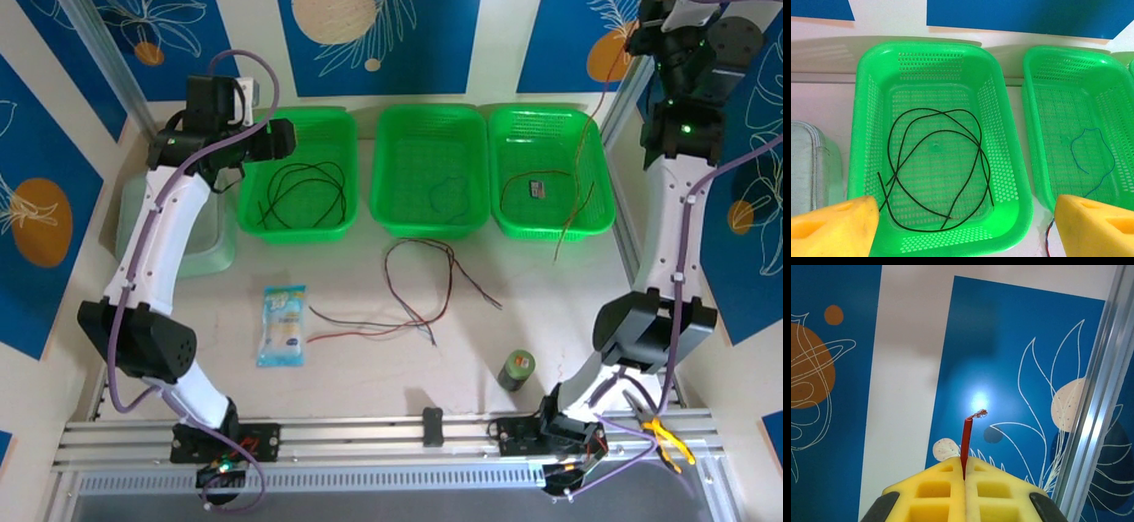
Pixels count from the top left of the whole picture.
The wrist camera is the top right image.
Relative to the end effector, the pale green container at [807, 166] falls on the left.
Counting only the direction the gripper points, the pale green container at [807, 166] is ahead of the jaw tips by 17 cm.
